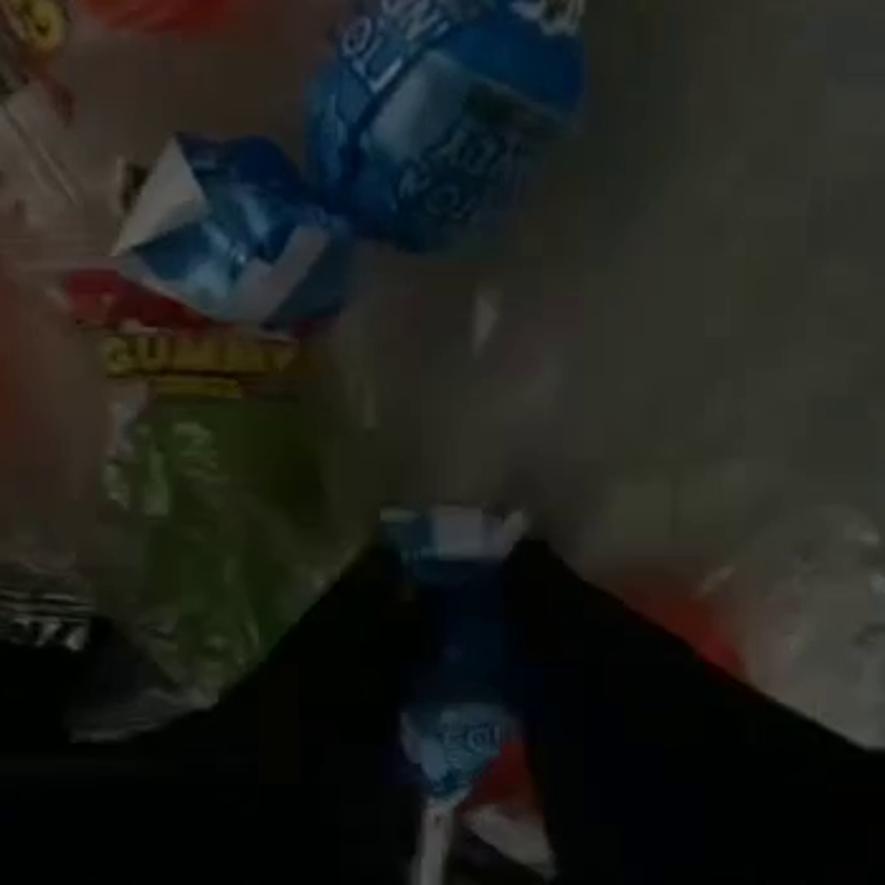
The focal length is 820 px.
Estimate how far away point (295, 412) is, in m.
0.09
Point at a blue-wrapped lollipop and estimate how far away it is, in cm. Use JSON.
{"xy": [445, 95], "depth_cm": 6.0}
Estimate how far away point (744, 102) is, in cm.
6.7
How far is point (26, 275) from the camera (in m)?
0.08
